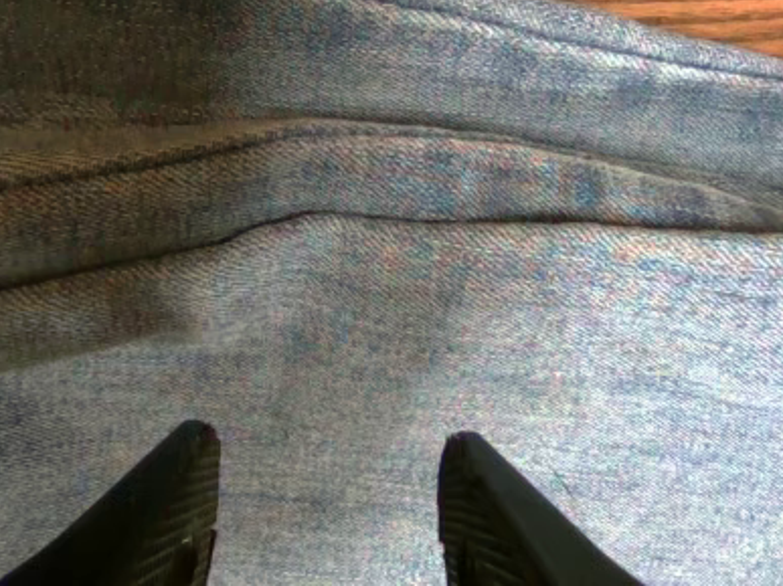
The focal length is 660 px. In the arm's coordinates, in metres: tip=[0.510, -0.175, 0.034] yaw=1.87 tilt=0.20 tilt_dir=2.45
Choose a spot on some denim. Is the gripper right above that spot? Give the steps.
Denim: pixel (144, 164)
Spot straight below the gripper: (300, 336)
Gap right in the image ≈ -0.027 m
Gap up in the image ≈ 0.035 m
Image right, in the arm's axes = (cos(yaw), sin(yaw)) = (cos(1.87), sin(1.87)) = (-0.295, 0.956)
Image up, in the arm's axes = (-sin(yaw), cos(yaw)) = (-0.956, -0.295)
Move = gap right * image right + gap up * image up = -0.027 * (-0.295, 0.956) + 0.035 * (-0.956, -0.295) = (-0.025, -0.036) m
Goal = tip + move = (0.510, -0.175) + (-0.025, -0.036) = (0.485, -0.211) m
Distance to move = sqrt((-0.025)^2 + (-0.036)^2) = 0.044 m
Lined up (within 0.02 m)? 0.044 >= 0.02, so no
